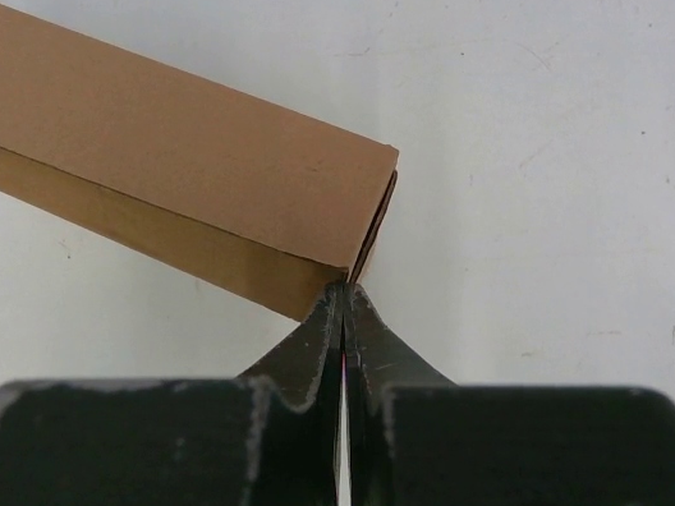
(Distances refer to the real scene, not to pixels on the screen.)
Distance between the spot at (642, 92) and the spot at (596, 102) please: About 1.4 inches.
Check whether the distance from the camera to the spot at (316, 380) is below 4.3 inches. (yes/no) Yes.
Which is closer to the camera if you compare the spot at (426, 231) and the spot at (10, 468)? The spot at (10, 468).
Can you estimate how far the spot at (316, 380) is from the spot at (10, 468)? About 2.1 inches.
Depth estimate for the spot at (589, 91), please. About 14.4 inches.
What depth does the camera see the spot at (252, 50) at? About 14.9 inches.
